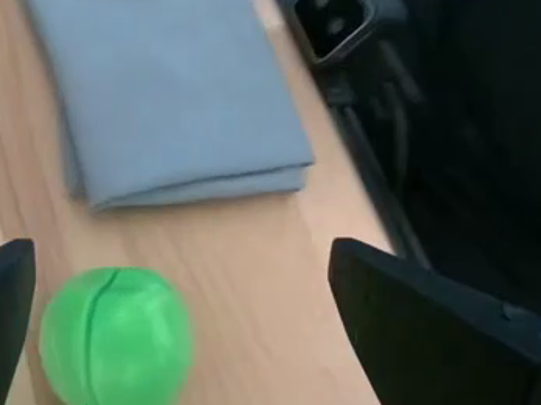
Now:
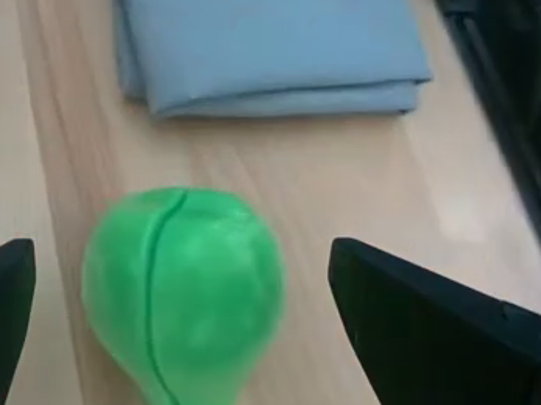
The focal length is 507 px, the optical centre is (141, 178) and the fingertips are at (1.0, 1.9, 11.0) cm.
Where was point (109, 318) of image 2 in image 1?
[62, 375]
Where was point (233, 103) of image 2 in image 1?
[157, 194]
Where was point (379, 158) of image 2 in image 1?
[278, 228]
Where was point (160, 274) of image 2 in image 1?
[96, 336]
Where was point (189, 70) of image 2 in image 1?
[120, 170]
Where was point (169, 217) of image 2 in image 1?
[101, 292]
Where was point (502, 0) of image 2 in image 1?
[366, 95]
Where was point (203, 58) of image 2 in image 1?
[132, 160]
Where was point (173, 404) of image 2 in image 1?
out of view
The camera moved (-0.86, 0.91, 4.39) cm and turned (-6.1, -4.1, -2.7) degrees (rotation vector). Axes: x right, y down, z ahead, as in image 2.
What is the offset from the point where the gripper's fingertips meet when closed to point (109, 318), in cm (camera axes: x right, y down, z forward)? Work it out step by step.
Match in image 1: (62, 375)
Lens distortion: small, but there's too little parallax to triangulate reliably
Depth ≈ 12.0 cm
Right of the camera = (x - centre x) * depth / focal length = (109 - 141) * 12.0 / 507 = -0.8 cm
Down from the camera = (y - centre y) * depth / focal length = (318 - 178) * 12.0 / 507 = 3.3 cm
Offset = (right, down, depth) - fingertips = (-0.8, 3.3, 12.0) - (1.0, 1.9, 11.0) = (-1.8, 1.4, 1.0) cm
Between the fingers? maybe
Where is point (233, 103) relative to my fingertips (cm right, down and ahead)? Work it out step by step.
Match in image 1: (157, 194)
Lens distortion: small
Without the rotation = (157, 194) rotated by (6.1, 4.1, 2.7) degrees = (194, 141)
Shift in x = 194 - 233 = -39 px
Pixels from centre = 194 - 141 = 53 px
Depth = (focal length * move right - pixels from centre * move ahead) / shift = (507 * (-0.86) - 53 * 4.39) / (-39) = (-436.02 - 232.67) / (-39) = -668.69 / (-39) = 17.1 cm
Right of the camera = (x - centre x) * depth / focal length = (233 - 141) * 17.1 / 507 = 3.1 cm
Down from the camera = (y - centre y) * depth / focal length = (103 - 178) * 17.1 / 507 = -2.5 cm
Offset = (right, down, depth) - fingertips = (3.1, -2.5, 17.1) - (1.0, 1.9, 11.0) = (2.1, -4.4, 6.1) cm
Between the fingers? no
